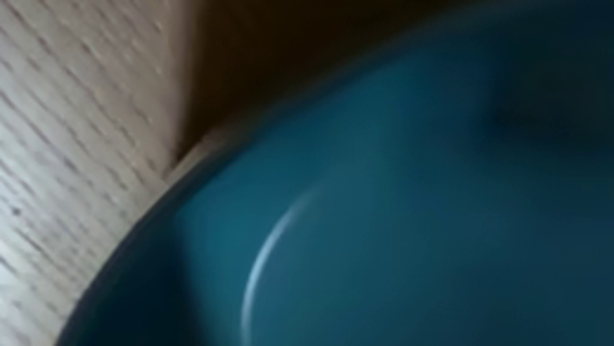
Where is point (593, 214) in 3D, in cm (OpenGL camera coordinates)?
(5.1, -0.8, -15.5)

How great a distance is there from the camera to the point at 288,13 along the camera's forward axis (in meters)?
0.146

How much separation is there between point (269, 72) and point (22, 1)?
0.155 ft

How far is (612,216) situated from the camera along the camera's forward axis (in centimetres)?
15.5

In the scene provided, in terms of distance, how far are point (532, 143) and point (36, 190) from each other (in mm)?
93

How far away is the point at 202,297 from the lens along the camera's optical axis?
0.476 feet

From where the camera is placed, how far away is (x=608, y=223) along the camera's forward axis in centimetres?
15.6

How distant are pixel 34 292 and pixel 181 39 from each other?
63mm

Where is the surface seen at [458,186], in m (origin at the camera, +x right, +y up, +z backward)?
(0.026, -0.003, -0.149)

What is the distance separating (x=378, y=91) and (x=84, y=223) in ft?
0.209

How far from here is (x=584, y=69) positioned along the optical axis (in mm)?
140

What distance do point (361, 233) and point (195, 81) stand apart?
43 mm

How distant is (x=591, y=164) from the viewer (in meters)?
0.150

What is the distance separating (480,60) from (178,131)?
5.5 centimetres

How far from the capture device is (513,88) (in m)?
0.141

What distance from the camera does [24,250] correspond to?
15.5 centimetres

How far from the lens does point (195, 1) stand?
0.466 ft

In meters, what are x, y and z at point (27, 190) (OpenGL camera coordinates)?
(-0.057, -0.003, -0.150)
